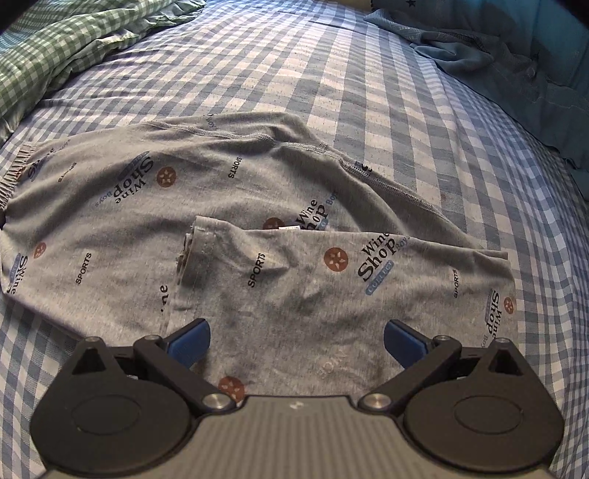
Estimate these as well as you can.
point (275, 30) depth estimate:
40.0 cm.
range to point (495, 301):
20.5 cm.
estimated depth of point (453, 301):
18.9 cm.
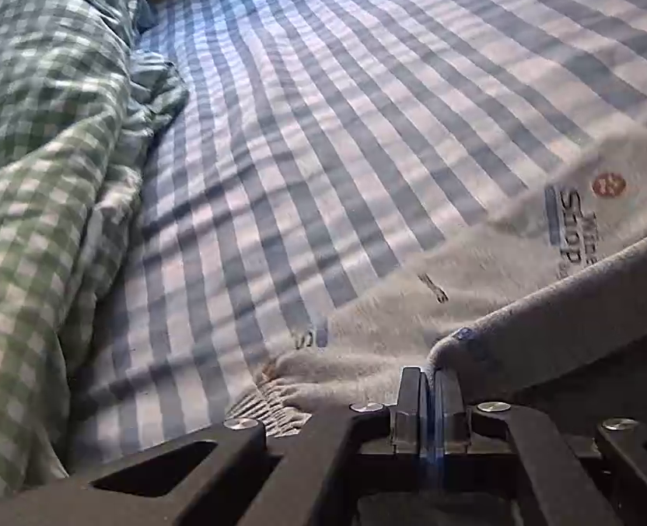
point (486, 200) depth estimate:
34.3 cm.
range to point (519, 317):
16.2 cm.
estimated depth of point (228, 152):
47.9 cm.
